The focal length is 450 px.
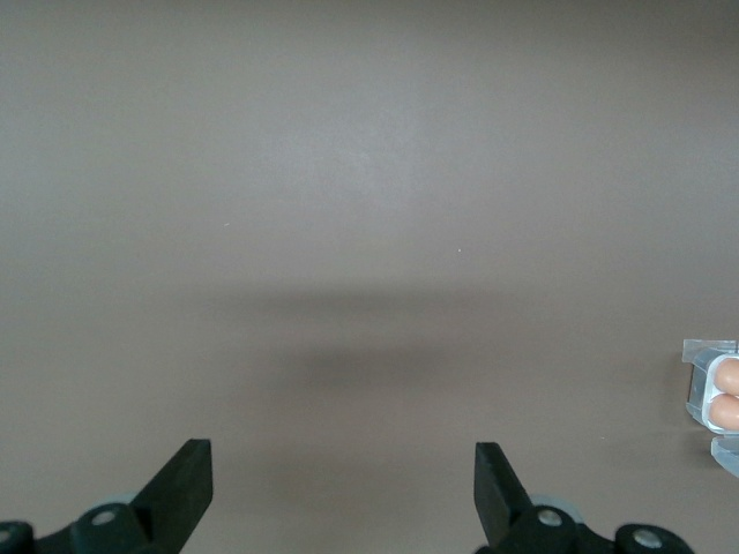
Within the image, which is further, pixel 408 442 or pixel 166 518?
pixel 408 442

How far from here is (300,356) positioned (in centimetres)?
54.2

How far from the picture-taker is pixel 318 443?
1.832ft

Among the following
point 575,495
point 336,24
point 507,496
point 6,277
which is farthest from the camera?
point 575,495

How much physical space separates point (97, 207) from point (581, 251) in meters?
0.568

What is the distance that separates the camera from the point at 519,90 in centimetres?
50.3

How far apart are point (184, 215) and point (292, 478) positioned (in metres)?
0.350

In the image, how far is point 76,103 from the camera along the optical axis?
1.616 ft

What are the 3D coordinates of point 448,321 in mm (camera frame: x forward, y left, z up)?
(540, -91, -47)

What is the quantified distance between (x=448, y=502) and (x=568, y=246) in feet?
1.172

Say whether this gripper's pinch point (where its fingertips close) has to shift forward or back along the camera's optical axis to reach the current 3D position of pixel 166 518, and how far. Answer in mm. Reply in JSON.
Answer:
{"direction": "back", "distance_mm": 46}

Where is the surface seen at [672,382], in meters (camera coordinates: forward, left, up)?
(0.560, -0.378, -0.127)

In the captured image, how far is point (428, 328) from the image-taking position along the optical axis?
541mm

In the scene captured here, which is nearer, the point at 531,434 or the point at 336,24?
the point at 336,24

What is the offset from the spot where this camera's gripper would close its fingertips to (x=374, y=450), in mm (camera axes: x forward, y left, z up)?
(398, -12, -150)

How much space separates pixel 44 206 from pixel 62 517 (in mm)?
391

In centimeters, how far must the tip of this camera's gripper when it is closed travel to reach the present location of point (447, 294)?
38.7

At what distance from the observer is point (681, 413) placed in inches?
22.32

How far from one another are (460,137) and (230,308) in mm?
333

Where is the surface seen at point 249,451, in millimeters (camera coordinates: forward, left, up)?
(558, 154, -213)

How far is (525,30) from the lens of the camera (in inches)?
19.44

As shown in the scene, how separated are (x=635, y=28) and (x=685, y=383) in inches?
16.93

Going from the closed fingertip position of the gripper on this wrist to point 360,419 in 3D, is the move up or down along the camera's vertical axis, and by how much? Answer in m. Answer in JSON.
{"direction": "down", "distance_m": 0.109}

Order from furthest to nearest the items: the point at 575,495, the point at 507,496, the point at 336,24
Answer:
the point at 575,495 > the point at 336,24 > the point at 507,496

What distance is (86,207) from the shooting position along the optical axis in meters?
0.510

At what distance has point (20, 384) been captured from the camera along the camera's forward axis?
538 mm

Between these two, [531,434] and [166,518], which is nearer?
[166,518]
